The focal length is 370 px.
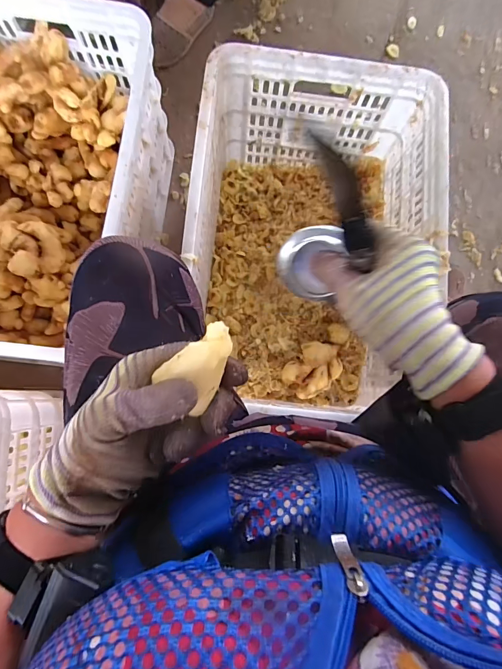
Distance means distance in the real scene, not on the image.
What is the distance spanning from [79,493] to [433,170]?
587mm

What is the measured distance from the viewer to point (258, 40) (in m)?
0.87

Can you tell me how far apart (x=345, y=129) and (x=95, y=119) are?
430mm

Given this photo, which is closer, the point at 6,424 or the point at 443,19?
the point at 6,424

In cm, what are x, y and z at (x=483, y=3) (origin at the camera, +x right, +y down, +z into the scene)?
(54.9, -78.2, 88.7)

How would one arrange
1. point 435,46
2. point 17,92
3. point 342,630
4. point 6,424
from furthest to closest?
1. point 435,46
2. point 17,92
3. point 6,424
4. point 342,630

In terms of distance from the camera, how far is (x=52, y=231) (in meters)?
0.62

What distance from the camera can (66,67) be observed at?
0.61 metres

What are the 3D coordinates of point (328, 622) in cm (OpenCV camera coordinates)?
(3.1, 11.6, 15.1)

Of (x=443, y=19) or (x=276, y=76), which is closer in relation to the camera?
(x=276, y=76)

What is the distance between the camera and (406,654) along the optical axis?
5.66 inches

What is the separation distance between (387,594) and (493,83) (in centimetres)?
110.3

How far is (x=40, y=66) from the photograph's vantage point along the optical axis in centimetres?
60.8

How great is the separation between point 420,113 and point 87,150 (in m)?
0.57

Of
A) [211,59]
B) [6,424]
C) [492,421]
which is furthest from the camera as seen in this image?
[211,59]

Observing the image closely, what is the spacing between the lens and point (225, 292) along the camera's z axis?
0.74m

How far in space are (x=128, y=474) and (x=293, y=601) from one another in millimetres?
137

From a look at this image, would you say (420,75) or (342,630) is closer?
(342,630)

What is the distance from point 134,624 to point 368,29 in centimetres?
115.4

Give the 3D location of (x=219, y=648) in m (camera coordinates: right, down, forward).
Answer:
(-0.013, 0.128, 0.153)

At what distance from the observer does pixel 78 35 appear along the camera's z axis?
0.58m

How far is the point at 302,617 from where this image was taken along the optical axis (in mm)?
158

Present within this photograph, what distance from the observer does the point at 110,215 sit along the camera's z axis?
0.50m
